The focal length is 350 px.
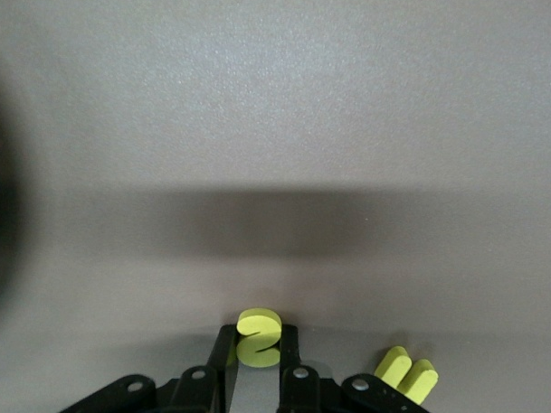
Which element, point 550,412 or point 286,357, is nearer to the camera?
point 286,357

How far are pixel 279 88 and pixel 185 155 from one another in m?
0.046

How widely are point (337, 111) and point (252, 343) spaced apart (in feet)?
0.336

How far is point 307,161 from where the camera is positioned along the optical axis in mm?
142

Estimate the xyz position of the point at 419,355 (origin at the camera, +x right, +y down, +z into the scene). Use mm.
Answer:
(66, 69, 158)

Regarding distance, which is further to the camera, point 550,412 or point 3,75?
point 550,412

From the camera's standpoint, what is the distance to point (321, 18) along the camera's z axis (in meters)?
0.134

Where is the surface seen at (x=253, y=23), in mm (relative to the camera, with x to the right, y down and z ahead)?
(-8, -69, 134)

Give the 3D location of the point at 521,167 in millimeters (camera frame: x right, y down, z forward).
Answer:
(103, -16, 144)

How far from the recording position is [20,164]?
0.458 feet

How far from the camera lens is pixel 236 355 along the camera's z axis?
152 millimetres

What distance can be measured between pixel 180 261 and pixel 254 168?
0.165 feet

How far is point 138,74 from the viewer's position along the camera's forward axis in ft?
0.446

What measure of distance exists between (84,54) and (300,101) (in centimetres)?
8.4

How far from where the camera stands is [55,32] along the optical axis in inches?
5.23

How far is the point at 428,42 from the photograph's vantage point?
0.135 meters

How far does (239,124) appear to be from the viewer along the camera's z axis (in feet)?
0.458

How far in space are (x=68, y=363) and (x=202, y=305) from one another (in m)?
0.067

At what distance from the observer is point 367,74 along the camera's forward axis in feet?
0.450

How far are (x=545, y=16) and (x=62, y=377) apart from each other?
0.251 meters
